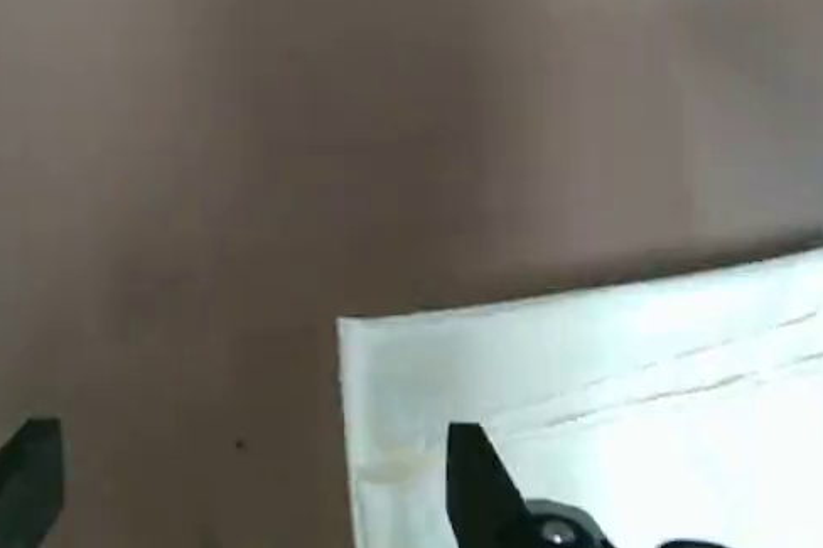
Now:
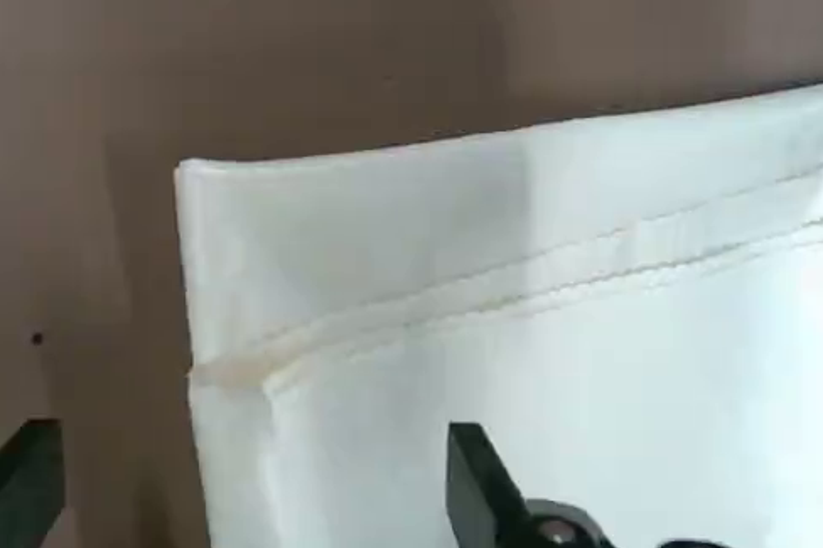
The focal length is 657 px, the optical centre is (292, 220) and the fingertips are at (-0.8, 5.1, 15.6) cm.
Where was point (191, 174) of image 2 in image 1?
[342, 324]
